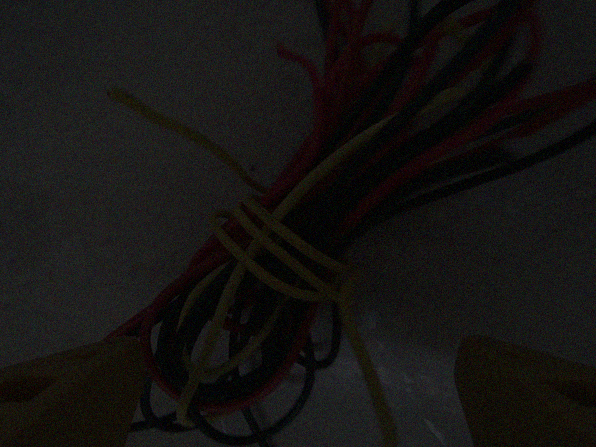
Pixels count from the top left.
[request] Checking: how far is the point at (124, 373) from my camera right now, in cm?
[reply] 8.7 centimeters.
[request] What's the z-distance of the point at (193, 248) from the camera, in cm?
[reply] 14.7 centimeters.
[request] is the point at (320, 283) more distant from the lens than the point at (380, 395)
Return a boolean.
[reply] False
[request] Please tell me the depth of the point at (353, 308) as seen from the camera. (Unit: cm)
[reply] 13.2 centimeters.
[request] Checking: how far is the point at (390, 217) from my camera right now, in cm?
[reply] 12.1 centimeters.
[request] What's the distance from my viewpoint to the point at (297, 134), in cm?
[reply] 13.3 centimeters.
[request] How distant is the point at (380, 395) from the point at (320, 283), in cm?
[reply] 5.8 centimeters.
